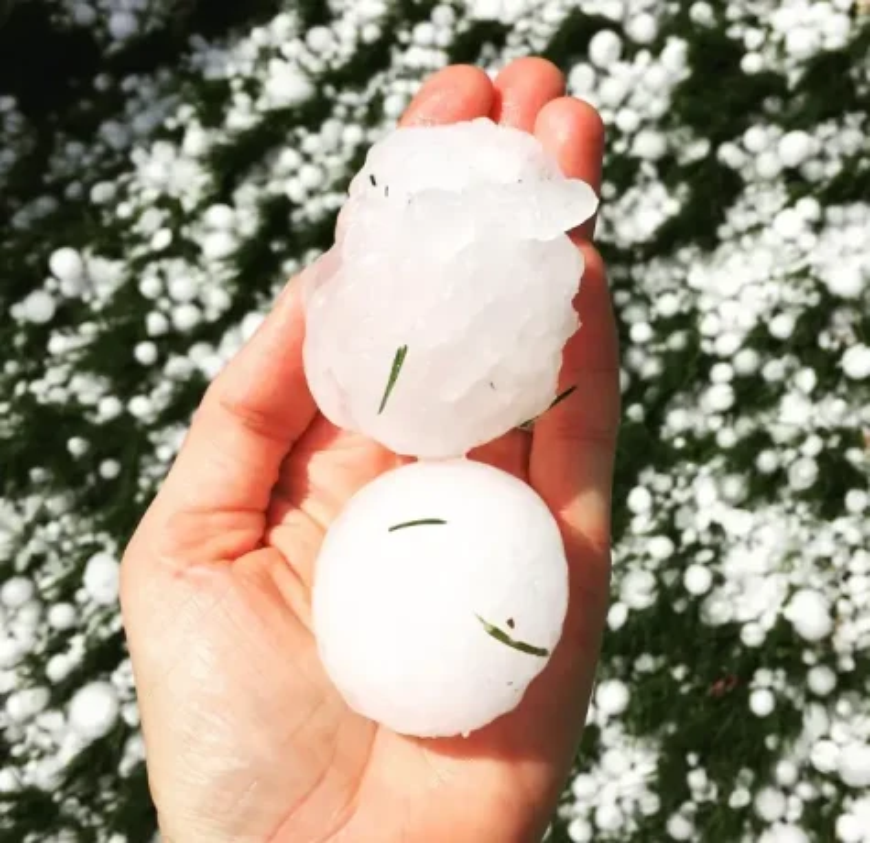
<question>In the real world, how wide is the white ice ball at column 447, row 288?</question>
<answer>6.3 cm</answer>
